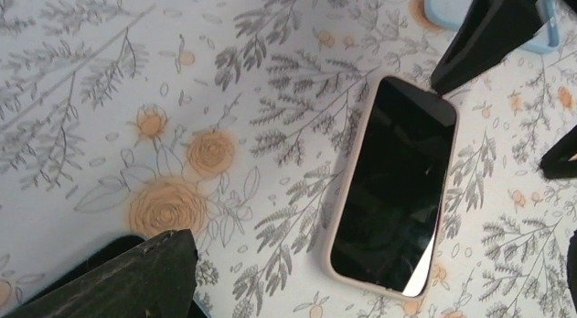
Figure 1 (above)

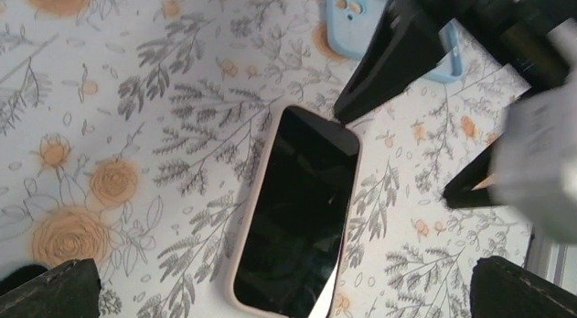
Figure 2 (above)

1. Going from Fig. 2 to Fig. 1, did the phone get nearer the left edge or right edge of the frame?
Right edge
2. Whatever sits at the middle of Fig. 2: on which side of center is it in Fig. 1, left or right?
Right
